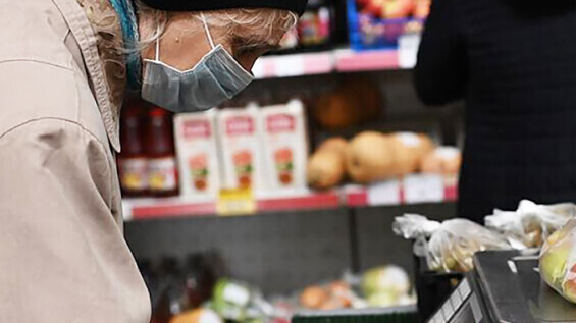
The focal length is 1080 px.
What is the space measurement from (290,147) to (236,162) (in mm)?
190

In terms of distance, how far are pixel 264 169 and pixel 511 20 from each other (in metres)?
1.39

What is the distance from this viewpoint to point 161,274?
13.2 ft

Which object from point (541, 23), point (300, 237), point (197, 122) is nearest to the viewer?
point (541, 23)

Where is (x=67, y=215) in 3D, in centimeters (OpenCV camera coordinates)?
(-23, 6, 117)

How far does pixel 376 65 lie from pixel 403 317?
1.49 meters

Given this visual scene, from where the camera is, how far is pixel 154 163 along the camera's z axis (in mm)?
3679

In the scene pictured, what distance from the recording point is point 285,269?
4.32 m

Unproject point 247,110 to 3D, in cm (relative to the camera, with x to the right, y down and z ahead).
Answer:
(-14, -17, 363)

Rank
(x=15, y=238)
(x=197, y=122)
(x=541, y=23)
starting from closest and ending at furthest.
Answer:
(x=15, y=238), (x=541, y=23), (x=197, y=122)

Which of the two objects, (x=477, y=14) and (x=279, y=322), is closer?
(x=477, y=14)

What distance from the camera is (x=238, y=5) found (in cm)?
137

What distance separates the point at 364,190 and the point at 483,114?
1.02m

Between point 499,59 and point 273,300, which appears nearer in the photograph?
point 499,59

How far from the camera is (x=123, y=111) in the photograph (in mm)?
3789

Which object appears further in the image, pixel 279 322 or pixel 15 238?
pixel 279 322

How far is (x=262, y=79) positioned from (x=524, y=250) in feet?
8.43

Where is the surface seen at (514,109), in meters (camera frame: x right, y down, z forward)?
(0.53, -0.12, 2.50)

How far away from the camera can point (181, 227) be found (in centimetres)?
434

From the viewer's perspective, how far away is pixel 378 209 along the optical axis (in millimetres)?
4250

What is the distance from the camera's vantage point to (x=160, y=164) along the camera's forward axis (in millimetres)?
3667

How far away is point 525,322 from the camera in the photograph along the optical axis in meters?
1.31

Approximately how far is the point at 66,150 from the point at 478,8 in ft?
4.94
